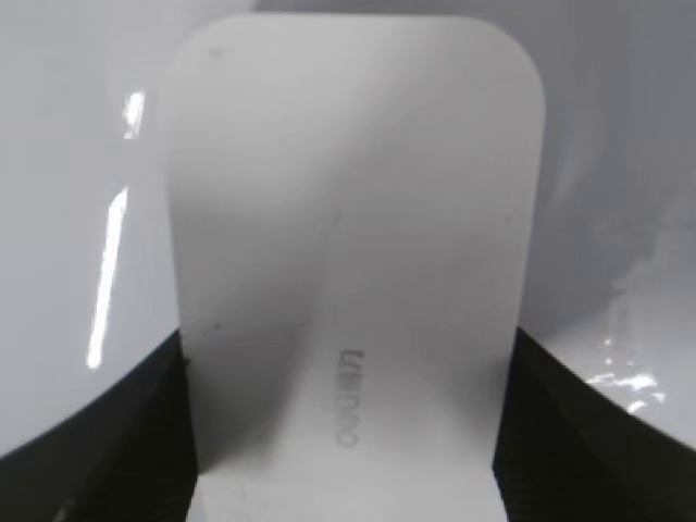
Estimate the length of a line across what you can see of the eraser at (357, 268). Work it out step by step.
True size ≈ 6.2 cm
Edge pixels: (176, 268), (524, 268)
Size in the image = 524 - 176 = 348 px
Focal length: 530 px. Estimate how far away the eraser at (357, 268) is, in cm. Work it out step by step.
Depth = focal length * true size / size in the image = 530 * 6.2 / 348 = 9.4 cm
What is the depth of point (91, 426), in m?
0.077
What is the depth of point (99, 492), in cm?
6.4
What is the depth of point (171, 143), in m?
0.088
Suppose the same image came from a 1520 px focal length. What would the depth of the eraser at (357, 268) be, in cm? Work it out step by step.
Depth = focal length * true size / size in the image = 1520 * 6.2 / 348 = 27.1 cm
